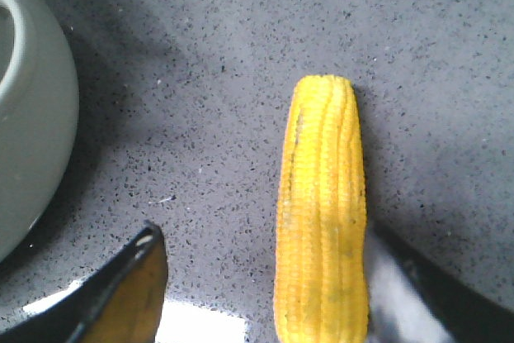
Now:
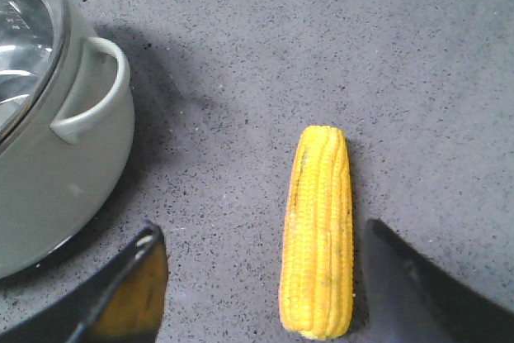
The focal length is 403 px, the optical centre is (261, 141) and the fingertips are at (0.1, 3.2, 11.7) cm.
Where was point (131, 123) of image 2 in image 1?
[74, 82]
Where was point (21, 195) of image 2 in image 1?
out of view
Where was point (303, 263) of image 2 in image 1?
[303, 270]
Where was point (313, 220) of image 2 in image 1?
[314, 212]
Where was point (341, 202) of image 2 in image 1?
[352, 182]
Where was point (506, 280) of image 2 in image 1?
out of view
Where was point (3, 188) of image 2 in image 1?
out of view
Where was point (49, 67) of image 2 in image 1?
out of view
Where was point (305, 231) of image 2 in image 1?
[305, 226]
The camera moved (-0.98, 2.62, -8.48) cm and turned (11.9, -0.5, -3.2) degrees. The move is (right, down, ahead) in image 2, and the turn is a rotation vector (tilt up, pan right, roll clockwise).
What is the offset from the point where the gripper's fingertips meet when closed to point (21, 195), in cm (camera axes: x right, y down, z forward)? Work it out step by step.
Match in image 1: out of view, so can't triangulate
Estimated depth: about 25.1 cm
Right of the camera: about -14.8 cm
Down from the camera: about 3.3 cm
Offset = (right, down, depth) - fingertips = (-14.8, 3.3, 25.1) - (0.1, 3.2, 11.7) = (-14.9, 0.1, 13.4) cm
Is that point where the fingertips would close? no
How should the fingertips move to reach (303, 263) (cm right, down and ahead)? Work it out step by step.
Match in image 1: (303, 270)
Lens distortion: small
Corrected for the turn = (303, 270) rotated by (-11.9, 0.5, 3.2) degrees = (300, 373)
Shift in y = 373 - 263 = 110 px
Pixels from centre = 373 - 141 = 232 px
Depth = (focal length * move down - pixels from centre * move ahead) / shift = (403 * 2.62 - 232 * (-8.48)) / 110 = (1055.86 - (-1967.36)) / 110 = 3023.22 / 110 = 27.5 cm
Right of the camera = (x - centre x) * depth / focal length = (303 - 261) * 27.5 / 403 = 2.9 cm
Down from the camera = (y - centre y) * depth / focal length = (263 - 141) * 27.5 / 403 = 8.3 cm
Offset = (right, down, depth) - fingertips = (2.9, 8.3, 27.5) - (0.1, 3.2, 11.7) = (2.8, 5.1, 15.8) cm
Is that point where the fingertips would close? no
